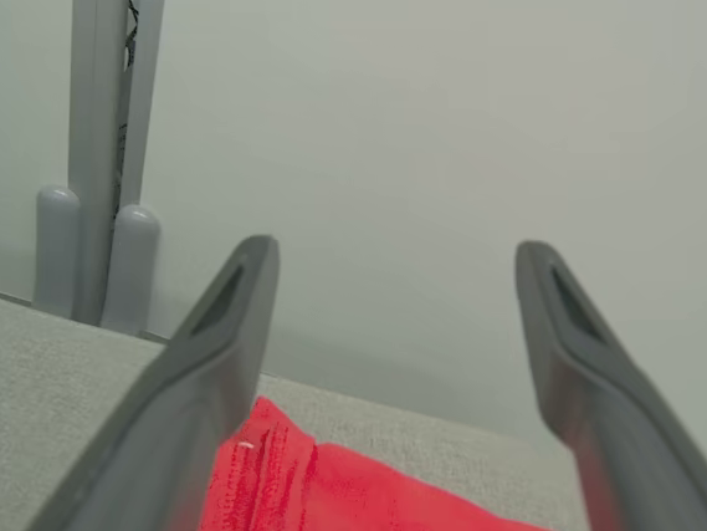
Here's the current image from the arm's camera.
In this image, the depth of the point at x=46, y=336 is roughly 0.299 m.
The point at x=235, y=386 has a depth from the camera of 0.086 m.
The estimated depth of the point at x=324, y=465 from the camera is 0.248 m.
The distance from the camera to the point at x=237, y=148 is 0.514 m.
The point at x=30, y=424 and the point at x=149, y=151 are 0.312 m apart.
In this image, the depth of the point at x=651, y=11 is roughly 0.400 m.
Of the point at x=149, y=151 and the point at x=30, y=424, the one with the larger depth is the point at x=149, y=151.
